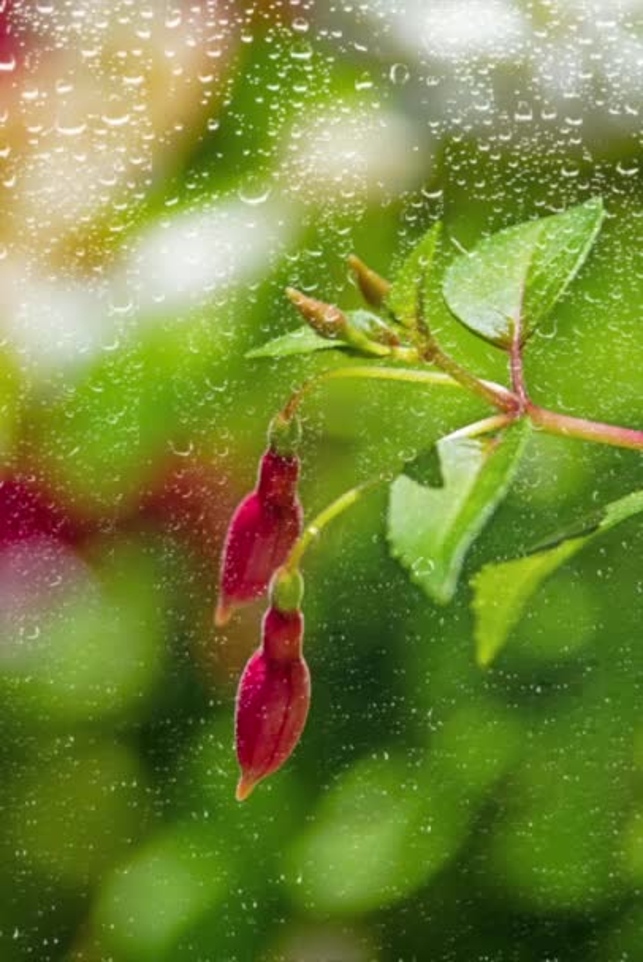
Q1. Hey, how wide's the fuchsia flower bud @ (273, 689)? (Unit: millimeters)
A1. Approximately 11 mm.

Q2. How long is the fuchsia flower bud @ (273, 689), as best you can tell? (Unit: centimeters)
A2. It's 3.6 cm long.

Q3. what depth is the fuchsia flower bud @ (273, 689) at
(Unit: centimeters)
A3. 32.1 cm, roughly.

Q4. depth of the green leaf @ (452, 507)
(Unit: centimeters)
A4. Around 28.9 cm.

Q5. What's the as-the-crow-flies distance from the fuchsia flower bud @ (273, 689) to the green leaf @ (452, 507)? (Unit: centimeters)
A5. Approximately 5.1 cm.

